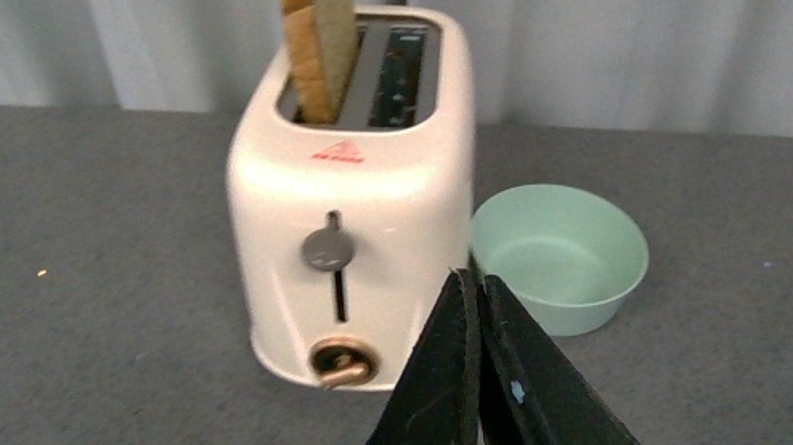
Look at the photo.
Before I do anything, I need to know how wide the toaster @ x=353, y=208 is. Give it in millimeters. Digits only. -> 120
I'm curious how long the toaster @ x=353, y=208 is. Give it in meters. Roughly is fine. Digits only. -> 0.18
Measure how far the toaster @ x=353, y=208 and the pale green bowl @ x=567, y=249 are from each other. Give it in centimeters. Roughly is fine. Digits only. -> 25
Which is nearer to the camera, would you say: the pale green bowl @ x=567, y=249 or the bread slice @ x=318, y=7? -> bread slice
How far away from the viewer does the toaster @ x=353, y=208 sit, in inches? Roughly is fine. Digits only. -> 12
